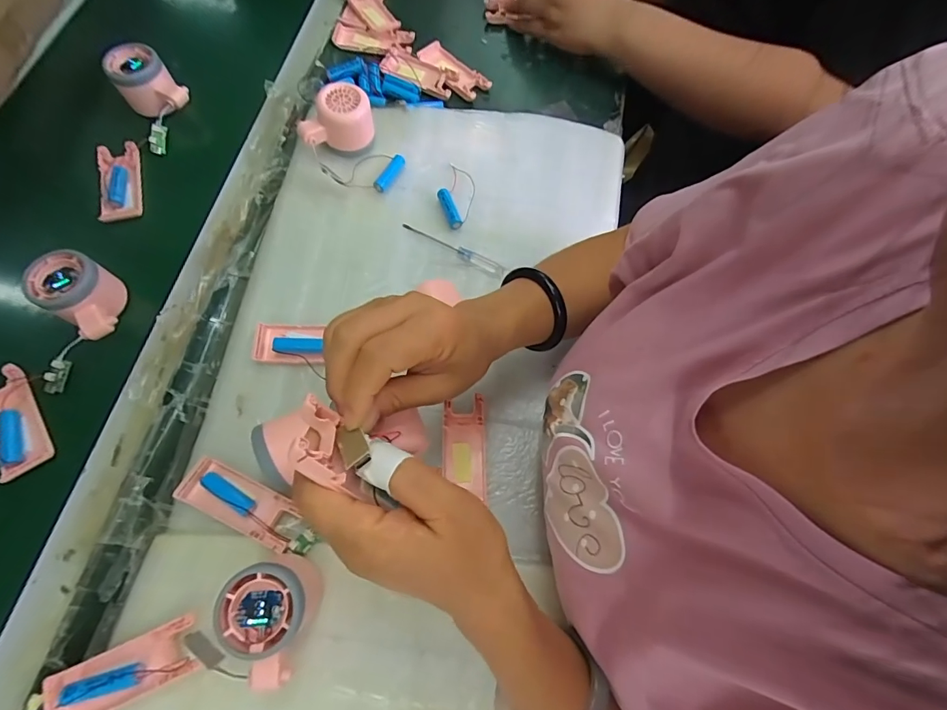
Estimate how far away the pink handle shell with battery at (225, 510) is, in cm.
36.3
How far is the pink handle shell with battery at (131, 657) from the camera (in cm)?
31.4
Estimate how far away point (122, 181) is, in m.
0.471
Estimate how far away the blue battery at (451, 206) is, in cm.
48.1
